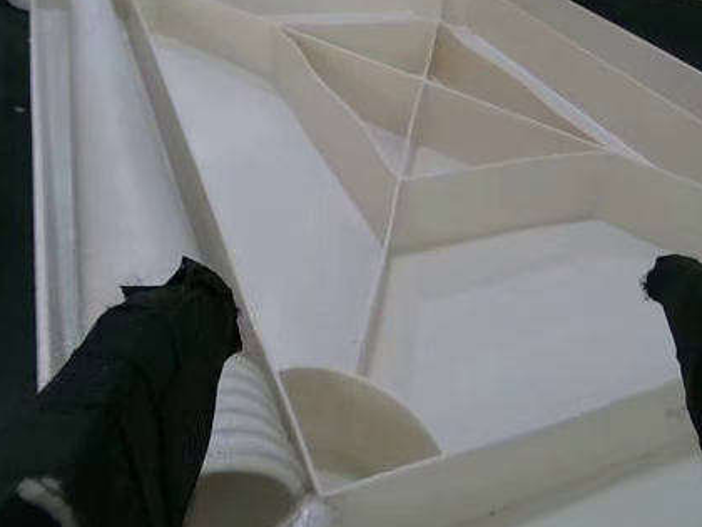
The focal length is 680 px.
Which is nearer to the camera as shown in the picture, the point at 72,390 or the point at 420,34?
the point at 72,390

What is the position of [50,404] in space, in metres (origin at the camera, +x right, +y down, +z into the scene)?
(-0.028, 0.013, 0.067)

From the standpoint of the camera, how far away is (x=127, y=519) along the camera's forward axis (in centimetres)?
7.1

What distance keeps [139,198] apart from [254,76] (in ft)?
0.563

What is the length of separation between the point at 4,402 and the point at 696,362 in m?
0.170

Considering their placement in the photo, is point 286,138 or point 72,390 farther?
point 286,138

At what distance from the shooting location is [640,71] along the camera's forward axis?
13.66 inches

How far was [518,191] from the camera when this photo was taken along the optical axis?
0.258 metres

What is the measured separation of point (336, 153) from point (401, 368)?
0.363 ft

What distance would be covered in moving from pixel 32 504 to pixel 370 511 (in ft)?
0.274

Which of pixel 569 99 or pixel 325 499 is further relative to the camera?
pixel 569 99

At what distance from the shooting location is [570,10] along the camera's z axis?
0.413 meters

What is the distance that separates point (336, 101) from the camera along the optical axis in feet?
0.924

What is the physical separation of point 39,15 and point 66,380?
1.132 feet

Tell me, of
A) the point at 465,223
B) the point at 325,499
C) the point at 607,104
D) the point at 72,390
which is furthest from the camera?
the point at 607,104

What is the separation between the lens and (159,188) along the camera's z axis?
0.692ft

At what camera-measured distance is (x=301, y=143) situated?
11.78 inches

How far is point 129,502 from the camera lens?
0.071 meters

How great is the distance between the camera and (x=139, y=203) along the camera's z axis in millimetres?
204

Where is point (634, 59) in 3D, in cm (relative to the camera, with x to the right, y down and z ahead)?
(15.3, -11.0, 35.4)

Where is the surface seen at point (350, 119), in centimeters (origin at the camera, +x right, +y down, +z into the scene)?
(0.0, -5.7, 27.1)

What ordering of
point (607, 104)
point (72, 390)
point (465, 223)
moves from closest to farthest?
point (72, 390) < point (465, 223) < point (607, 104)

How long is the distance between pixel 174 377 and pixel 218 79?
11.58 inches
